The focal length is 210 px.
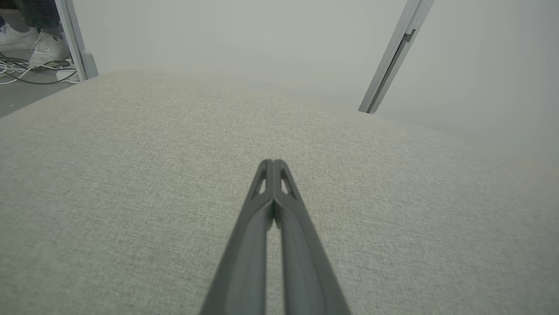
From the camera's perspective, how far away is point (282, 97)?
40.2 centimetres

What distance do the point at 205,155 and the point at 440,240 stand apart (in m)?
0.24

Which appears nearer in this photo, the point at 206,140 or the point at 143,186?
the point at 143,186

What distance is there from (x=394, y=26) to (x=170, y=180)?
2.148 feet

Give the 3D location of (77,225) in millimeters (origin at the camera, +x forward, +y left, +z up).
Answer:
(153, 150, -55)

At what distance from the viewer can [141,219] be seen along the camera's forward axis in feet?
0.54

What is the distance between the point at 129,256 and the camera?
0.474 ft

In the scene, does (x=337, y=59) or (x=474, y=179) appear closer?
(x=474, y=179)

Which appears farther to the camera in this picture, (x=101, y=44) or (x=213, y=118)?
(x=101, y=44)

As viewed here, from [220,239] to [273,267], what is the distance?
0.146 feet

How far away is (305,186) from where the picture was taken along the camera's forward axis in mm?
217

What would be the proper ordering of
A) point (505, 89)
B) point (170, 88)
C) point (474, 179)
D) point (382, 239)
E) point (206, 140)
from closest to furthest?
point (382, 239) → point (206, 140) → point (474, 179) → point (170, 88) → point (505, 89)

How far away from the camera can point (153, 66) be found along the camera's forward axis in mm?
711

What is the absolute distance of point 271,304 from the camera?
13.6cm

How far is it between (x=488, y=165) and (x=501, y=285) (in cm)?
23.0

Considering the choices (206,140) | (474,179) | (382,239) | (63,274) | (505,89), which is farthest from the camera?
(505,89)

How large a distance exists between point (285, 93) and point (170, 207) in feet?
1.94

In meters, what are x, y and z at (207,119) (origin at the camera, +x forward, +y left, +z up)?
(0.281, 0.095, 0.042)

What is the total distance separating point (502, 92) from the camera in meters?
0.63

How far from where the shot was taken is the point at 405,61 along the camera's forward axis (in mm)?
619

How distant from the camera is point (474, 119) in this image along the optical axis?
2.242 ft

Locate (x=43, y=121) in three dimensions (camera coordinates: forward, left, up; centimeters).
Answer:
(23.9, 27.8, 3.6)

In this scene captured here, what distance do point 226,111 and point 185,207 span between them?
0.17m
